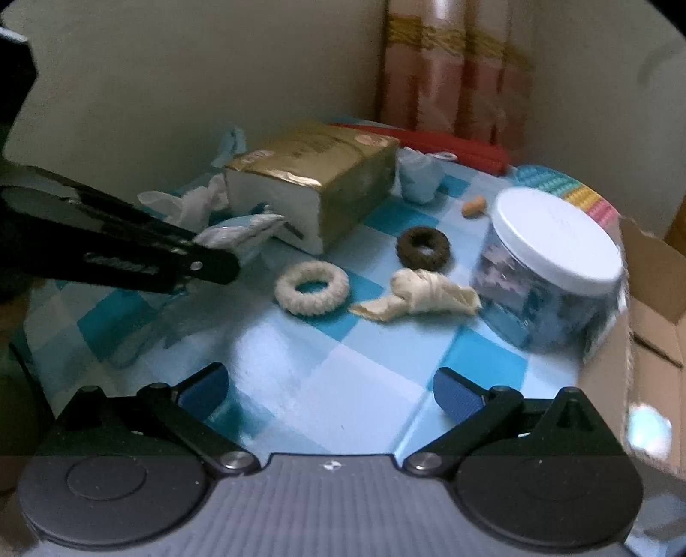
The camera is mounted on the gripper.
Out of the spot at pixel [457, 445] and the spot at pixel [397, 183], which is closer in? -> spot at pixel [457, 445]
What's the distance from my viewpoint to the spot at pixel [258, 260], in cm? Just the number. -> 24.0
How far is the spot at pixel [307, 130] from where the picture was taken, in cm? Just the number. -> 28.1
Of the spot at pixel [331, 211] and the spot at pixel [284, 129], which one is farther from the camera? -> spot at pixel [284, 129]
The spot at pixel [284, 129] to the spot at pixel [331, 211], how far, in cm? Just the number. -> 30.2
What distance is the spot at pixel [551, 153] from the camera at, in cm? Just the number. -> 82.5
